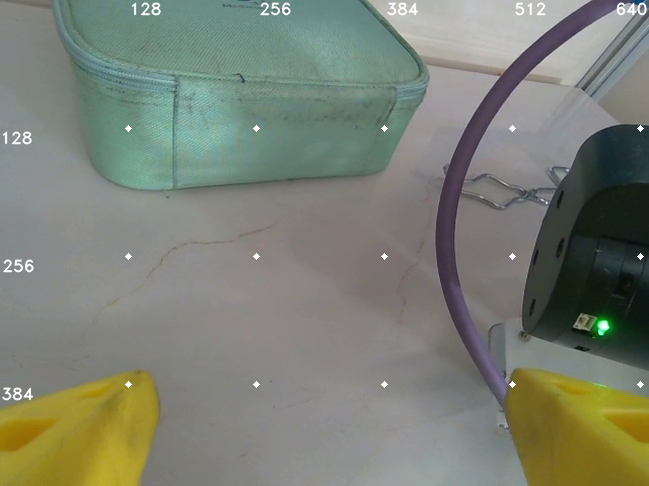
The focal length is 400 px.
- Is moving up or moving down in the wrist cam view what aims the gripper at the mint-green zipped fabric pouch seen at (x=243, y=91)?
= up
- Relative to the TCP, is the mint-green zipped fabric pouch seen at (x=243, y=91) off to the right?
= No.
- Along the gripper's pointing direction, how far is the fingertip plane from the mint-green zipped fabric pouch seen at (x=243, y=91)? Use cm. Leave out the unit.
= 18.7
